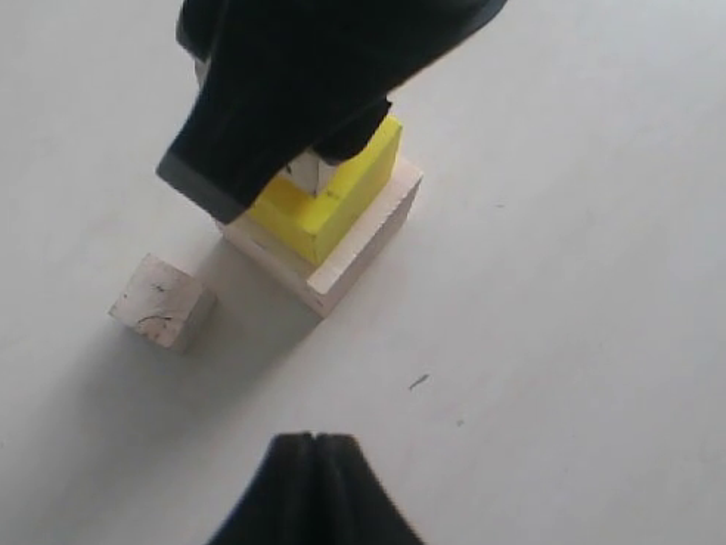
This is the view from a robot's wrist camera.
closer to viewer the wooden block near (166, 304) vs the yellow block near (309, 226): the yellow block
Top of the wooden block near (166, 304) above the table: 39 millimetres
